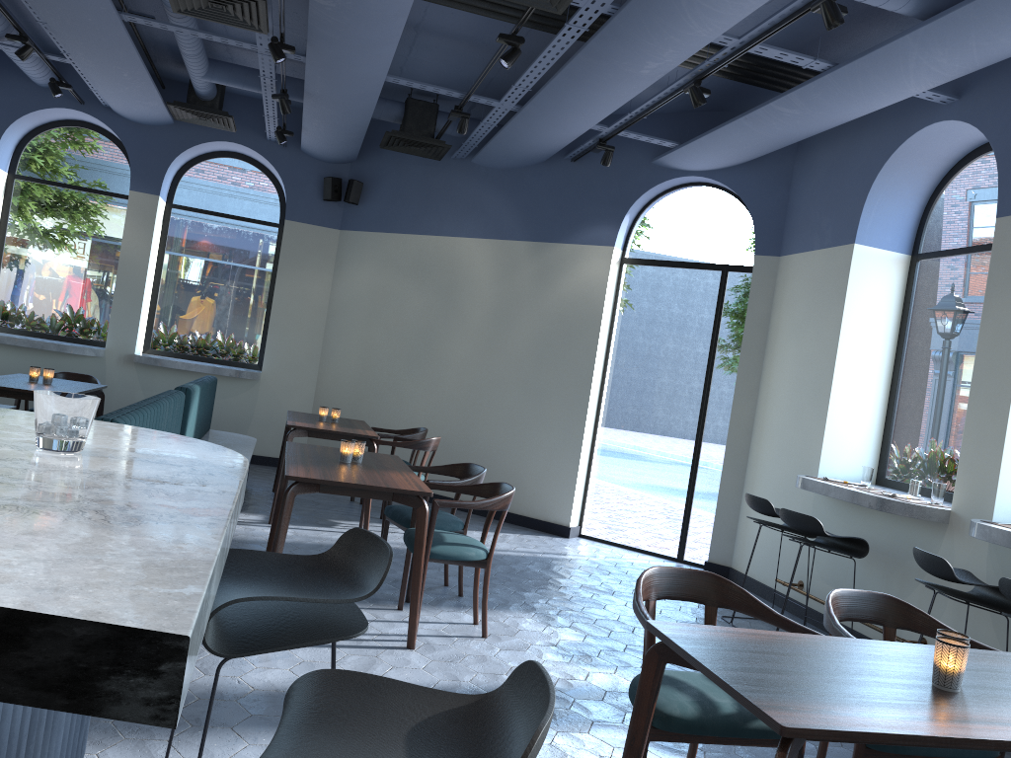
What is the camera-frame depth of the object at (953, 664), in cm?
220.3
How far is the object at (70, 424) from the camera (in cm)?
159.5
